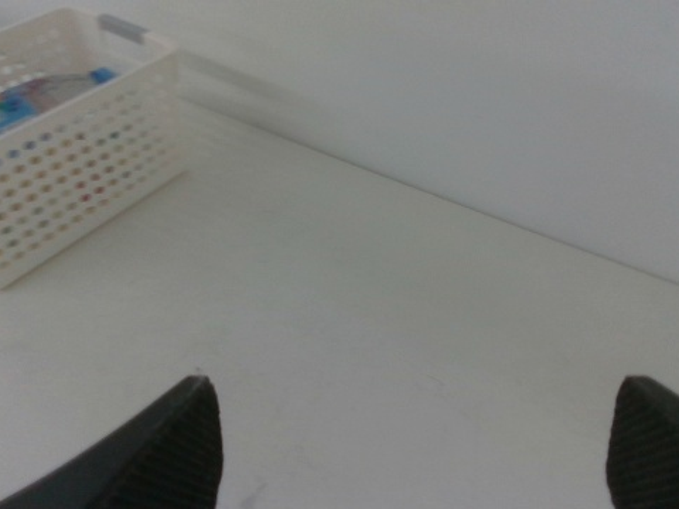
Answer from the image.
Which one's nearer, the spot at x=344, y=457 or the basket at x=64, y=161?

The spot at x=344, y=457, by the look of it.

